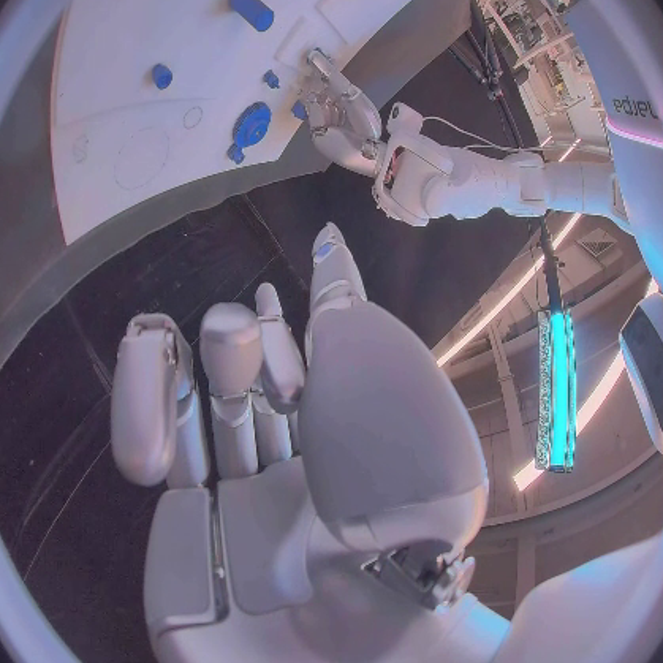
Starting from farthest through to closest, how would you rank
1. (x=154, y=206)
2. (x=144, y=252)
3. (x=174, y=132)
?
1. (x=144, y=252)
2. (x=154, y=206)
3. (x=174, y=132)

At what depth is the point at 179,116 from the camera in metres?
0.13

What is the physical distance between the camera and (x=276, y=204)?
3.050 ft

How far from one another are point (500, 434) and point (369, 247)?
249.3 cm

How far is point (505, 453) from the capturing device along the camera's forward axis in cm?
191.6

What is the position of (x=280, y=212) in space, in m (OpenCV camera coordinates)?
(-0.242, -0.456, 0.948)

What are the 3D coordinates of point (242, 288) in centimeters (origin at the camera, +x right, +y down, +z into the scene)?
(-38.0, -14.6, 86.3)

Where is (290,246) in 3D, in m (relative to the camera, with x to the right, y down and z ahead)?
(-0.203, -0.339, 1.013)

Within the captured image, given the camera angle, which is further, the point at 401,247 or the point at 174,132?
the point at 401,247

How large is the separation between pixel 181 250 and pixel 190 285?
0.11 m

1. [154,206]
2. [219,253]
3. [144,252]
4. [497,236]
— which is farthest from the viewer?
[497,236]

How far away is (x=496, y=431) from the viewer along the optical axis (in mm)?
2047

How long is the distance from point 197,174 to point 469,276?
1.36 m

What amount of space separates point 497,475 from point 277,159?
122.46 inches

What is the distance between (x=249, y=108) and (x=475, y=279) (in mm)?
1361

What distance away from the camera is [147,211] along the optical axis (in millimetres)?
195

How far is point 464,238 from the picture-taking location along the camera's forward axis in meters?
1.03

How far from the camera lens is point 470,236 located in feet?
3.36

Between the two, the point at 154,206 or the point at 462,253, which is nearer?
the point at 154,206

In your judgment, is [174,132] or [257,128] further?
[257,128]

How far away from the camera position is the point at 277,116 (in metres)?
0.27

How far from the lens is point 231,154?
24.4cm

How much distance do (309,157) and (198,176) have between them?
39.0 centimetres
